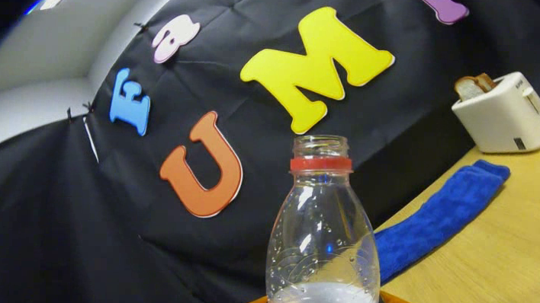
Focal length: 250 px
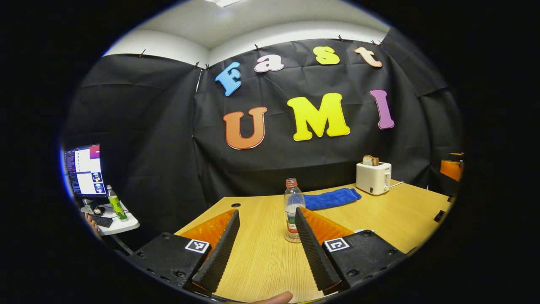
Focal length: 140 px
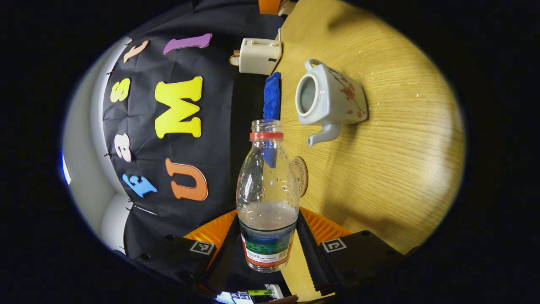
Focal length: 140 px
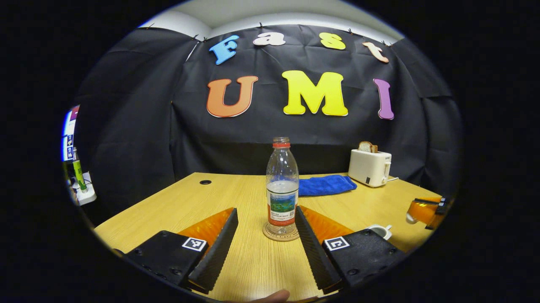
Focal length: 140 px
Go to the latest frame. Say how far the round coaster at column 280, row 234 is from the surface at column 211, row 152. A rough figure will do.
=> 22 inches
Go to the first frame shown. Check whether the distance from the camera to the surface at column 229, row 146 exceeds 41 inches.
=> nope
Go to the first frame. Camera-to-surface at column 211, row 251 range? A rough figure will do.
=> 25 inches
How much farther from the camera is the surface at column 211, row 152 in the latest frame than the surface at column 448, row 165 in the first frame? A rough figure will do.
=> 6 inches
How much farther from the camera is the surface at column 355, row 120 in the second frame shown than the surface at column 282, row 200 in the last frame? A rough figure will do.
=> 17 inches
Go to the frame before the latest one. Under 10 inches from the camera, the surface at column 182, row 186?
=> nope
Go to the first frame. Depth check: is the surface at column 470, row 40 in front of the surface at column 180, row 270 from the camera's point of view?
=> yep
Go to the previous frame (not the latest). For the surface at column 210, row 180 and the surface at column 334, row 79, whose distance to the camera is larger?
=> the surface at column 210, row 180
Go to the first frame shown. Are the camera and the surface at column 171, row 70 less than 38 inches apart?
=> yep
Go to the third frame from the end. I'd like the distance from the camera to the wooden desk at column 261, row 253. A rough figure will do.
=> 10 inches
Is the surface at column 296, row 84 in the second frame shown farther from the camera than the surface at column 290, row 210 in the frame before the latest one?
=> yep
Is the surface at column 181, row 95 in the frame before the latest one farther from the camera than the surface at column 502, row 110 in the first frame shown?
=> yep
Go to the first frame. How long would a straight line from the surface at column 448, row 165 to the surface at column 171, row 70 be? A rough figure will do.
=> 36 inches
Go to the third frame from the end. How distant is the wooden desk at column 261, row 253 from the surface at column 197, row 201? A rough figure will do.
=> 28 inches
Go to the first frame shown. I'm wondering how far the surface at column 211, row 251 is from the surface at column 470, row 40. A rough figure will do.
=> 40 inches
